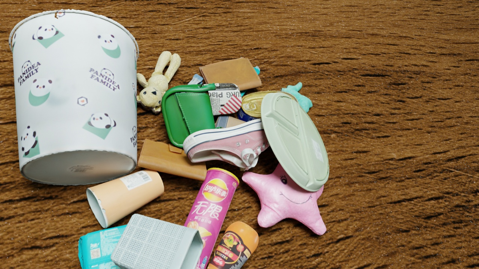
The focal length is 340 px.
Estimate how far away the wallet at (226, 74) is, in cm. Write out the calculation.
Edge pixels: (204, 81), (255, 71)
Actual size ≈ 13.0 cm
Size in pixels = √((255 - 204)² + (81 - 71)²) = 52 px
Distance = focal length × actual size / size in pixels = 340 × 13.0 / 52 = 85.0 cm
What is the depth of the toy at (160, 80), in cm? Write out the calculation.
Edge pixels: (167, 51), (143, 107)
Actual size ≈ 14.0 cm
Size in pixels = √((167 - 143)² + (107 - 51)²) = 61 px
Distance = focal length × actual size / size in pixels = 340 × 14.0 / 61 = 78.0 cm
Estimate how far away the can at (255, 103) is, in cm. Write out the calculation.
Edge pixels: (237, 115), (296, 99)
Actual size ≈ 14.9 cm
Size in pixels = √((296 - 237)² + (115 - 99)²) = 61 px
Distance = focal length × actual size / size in pixels = 340 × 14.9 / 61 = 83.0 cm
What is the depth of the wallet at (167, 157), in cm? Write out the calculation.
Edge pixels: (140, 152), (206, 167)
Actual size ≈ 13.6 cm
Size in pixels = √((206 - 140)² + (167 - 152)²) = 68 px
Distance = focal length × actual size / size in pixels = 340 × 13.6 / 68 = 68.0 cm
